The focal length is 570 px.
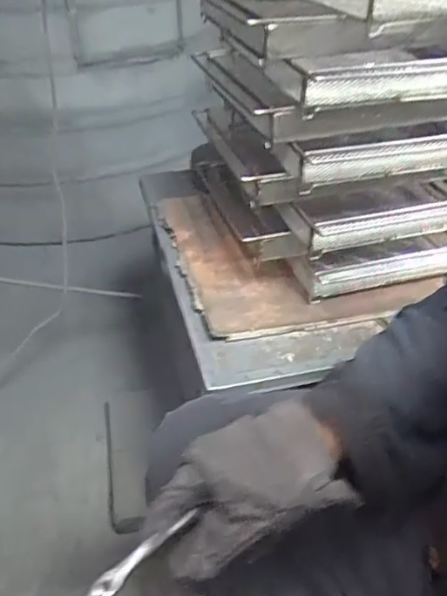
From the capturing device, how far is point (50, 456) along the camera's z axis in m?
1.170

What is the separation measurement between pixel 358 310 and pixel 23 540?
0.718 meters

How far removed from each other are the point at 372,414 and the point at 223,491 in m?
0.124

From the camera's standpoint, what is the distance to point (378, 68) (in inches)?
25.15

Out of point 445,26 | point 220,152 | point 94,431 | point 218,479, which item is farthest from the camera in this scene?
point 94,431

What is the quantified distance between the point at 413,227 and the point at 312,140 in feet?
0.585

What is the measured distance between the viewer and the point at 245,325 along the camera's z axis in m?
0.740

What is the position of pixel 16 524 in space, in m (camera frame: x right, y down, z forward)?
(-0.370, 0.408, 1.043)

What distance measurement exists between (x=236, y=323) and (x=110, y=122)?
40.22 inches

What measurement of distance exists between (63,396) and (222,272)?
58.2 centimetres

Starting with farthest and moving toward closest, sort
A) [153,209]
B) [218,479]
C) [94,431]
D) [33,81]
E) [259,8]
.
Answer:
1. [33,81]
2. [94,431]
3. [153,209]
4. [259,8]
5. [218,479]

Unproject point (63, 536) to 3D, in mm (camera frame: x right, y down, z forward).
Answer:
(-292, 435, 1053)

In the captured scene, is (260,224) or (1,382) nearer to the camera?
(260,224)

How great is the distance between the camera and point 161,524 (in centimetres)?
36.5

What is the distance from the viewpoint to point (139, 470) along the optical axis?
40.73 inches

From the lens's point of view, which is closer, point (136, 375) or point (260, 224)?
point (260, 224)

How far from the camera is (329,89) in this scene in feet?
2.082

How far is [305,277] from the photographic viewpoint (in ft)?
2.773

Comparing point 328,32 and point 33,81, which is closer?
point 328,32

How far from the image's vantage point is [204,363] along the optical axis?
704mm

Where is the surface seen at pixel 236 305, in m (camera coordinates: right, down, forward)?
(0.018, 0.010, 0.777)

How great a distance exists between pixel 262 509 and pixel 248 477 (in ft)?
0.069

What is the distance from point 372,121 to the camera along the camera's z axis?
677mm
